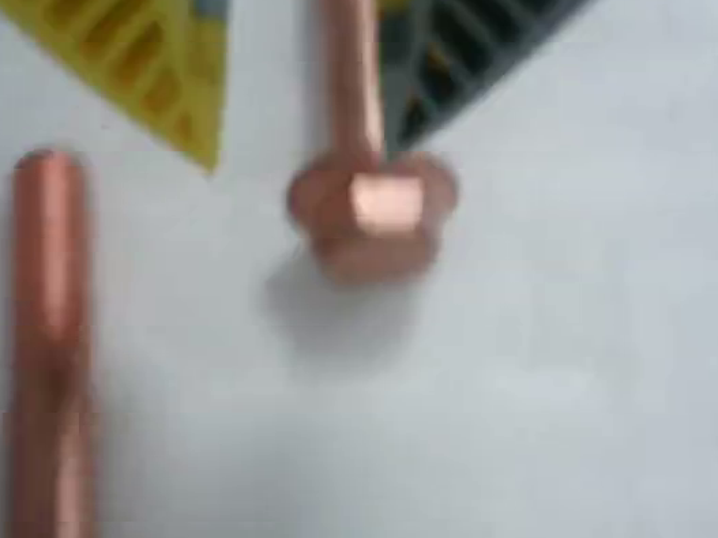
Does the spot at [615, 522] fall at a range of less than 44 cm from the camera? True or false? True
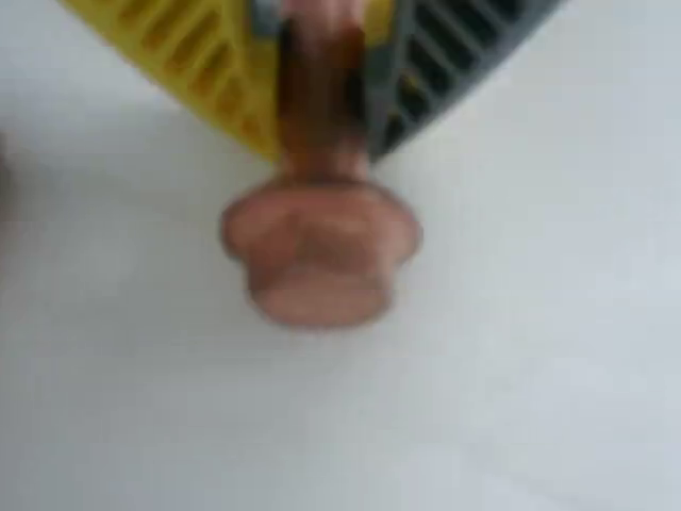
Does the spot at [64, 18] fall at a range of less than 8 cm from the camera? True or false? False
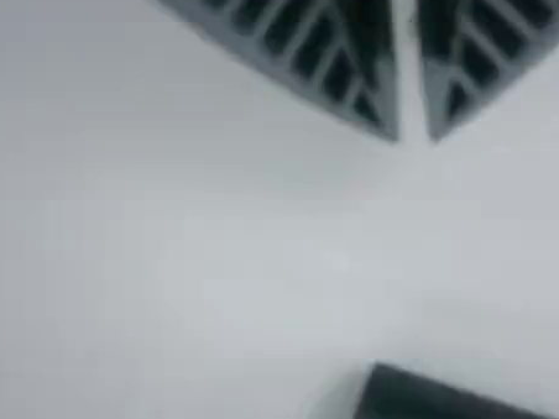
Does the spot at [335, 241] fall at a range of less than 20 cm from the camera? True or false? True
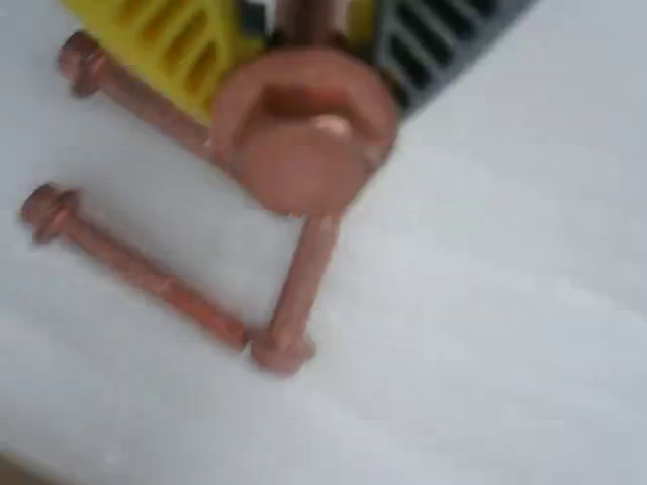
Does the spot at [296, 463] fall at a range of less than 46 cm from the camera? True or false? True
